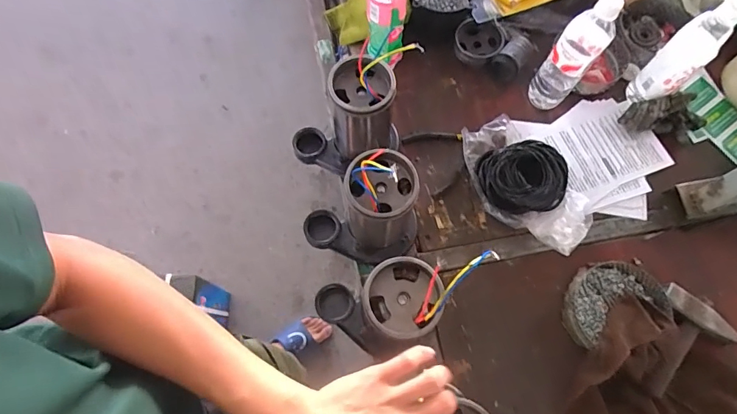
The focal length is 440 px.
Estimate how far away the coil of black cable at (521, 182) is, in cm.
69.4
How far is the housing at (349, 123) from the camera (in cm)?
64.1
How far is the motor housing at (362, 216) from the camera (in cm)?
60.7
